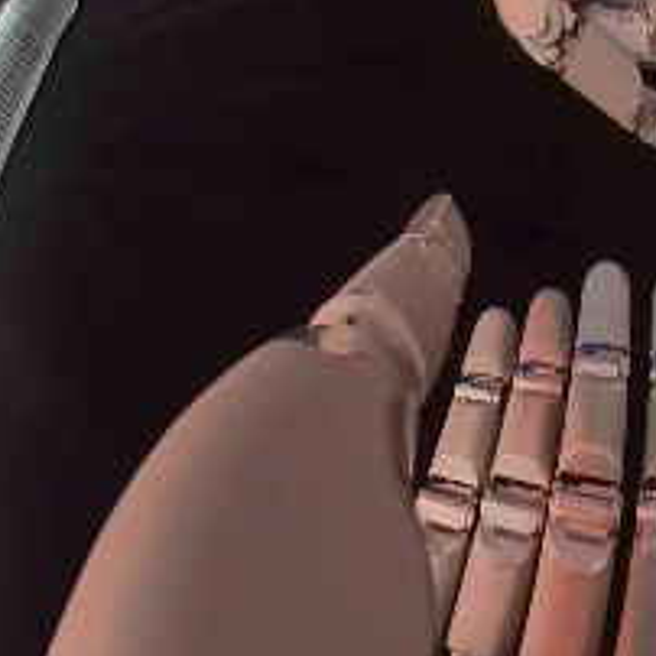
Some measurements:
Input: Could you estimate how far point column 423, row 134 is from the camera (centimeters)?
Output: Its depth is about 76.2 centimeters.
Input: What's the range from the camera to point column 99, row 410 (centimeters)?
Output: Its depth is about 80.9 centimeters.
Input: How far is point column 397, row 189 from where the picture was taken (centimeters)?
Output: It's 74.5 centimeters away.
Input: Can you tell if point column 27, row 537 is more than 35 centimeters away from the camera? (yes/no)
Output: yes
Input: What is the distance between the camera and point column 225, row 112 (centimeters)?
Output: It's roughly 92.6 centimeters from the lens.
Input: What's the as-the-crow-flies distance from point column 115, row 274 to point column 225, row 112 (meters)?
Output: I get 0.361 meters.
